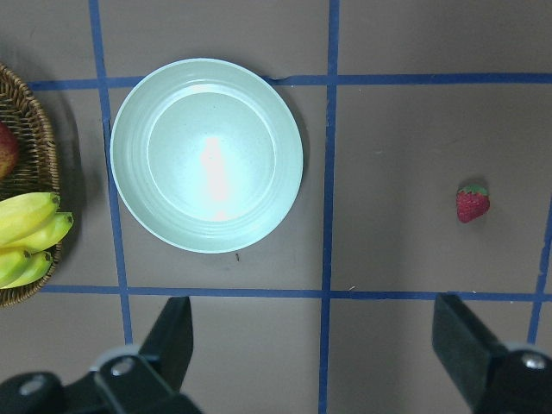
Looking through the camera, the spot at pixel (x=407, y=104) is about 40.9 cm away.
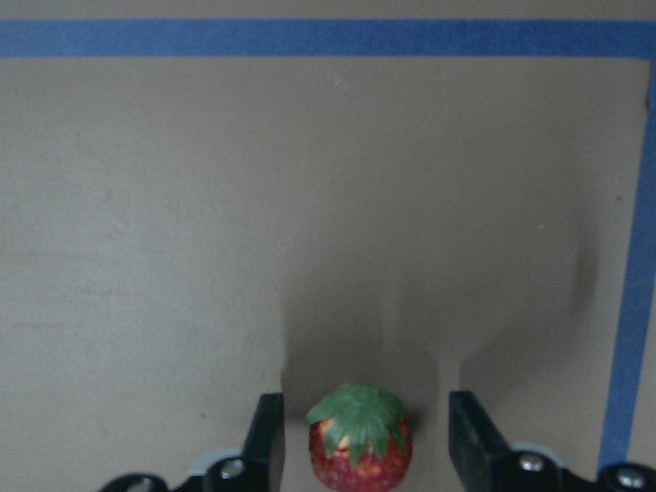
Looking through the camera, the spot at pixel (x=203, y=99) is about 13.8 cm away.
